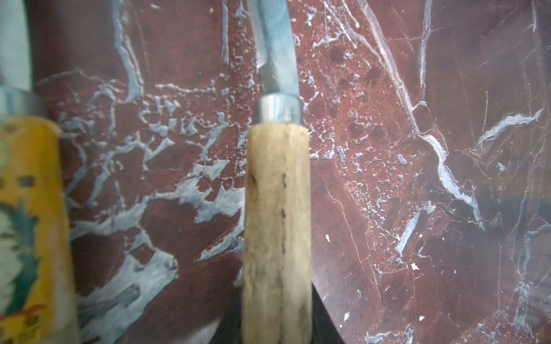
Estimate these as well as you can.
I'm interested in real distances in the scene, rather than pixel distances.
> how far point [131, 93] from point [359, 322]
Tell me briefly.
Estimated: 17.5cm.
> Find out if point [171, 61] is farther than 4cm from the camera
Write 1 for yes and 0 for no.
1
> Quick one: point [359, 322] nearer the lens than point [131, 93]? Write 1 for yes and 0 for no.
0
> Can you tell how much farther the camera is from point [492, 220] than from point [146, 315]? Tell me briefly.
I'd say 9.8cm.
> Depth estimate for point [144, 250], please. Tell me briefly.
Depth: 8.2cm.
